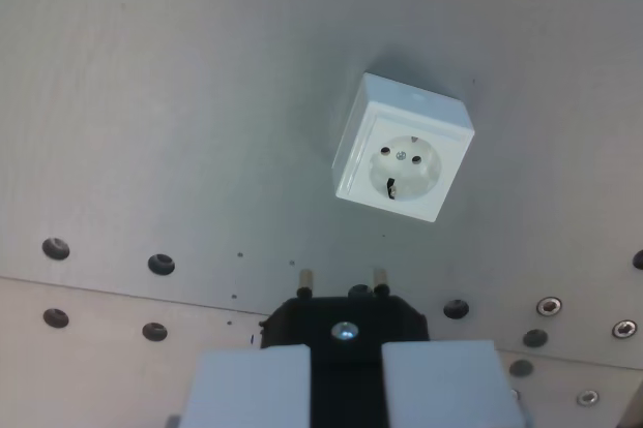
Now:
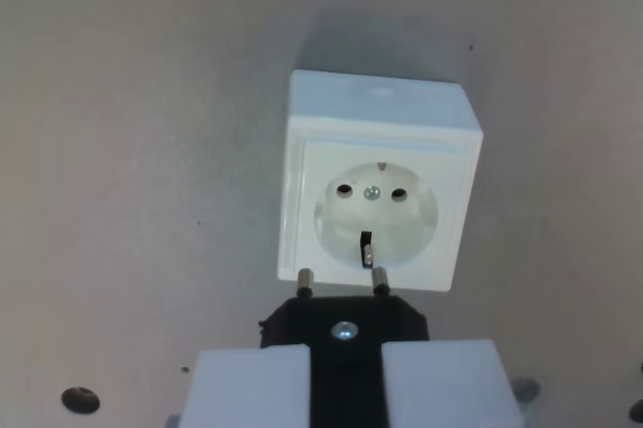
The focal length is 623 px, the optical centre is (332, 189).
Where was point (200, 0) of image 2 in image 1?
[319, 19]
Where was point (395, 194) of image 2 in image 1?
[414, 159]
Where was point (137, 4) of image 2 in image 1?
[280, 14]
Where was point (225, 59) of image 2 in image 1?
[324, 57]
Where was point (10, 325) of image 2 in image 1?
[131, 202]
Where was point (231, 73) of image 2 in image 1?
[325, 66]
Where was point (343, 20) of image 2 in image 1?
[402, 48]
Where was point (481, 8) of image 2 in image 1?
[485, 59]
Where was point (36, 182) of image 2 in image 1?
[182, 110]
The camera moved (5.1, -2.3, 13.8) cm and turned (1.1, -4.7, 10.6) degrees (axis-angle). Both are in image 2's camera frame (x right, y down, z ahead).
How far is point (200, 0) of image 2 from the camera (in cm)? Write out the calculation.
In image 1: (319, 19)
Lens distortion: small
Without the rotation = (319, 19) rotated by (-1.1, 4.7, -10.6) degrees = (340, 32)
Shift in x = 340 - 200 = 140 px
Pixels from centre = 340 - 332 = 8 px
Depth = (focal length * move right - pixels from centre * move ahead) / shift = (623 * 5.1 - 8 * 13.8) / 140 = (3177.3 - 110.4) / 140 = 3066.9 / 140 = 21.9 cm
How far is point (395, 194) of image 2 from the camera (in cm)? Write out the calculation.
In image 1: (414, 159)
Lens distortion: small
Without the rotation = (414, 159) rotated by (-1.1, 4.7, -10.6) degrees = (460, 151)
Shift in x = 460 - 395 = 65 px
Pixels from centre = 460 - 332 = 128 px
Depth = (focal length * move right - pixels from centre * move ahead) / shift = (623 * 5.1 - 128 * 13.8) / 65 = (3177.3 - 1766.4) / 65 = 1410.9 / 65 = 21.7 cm
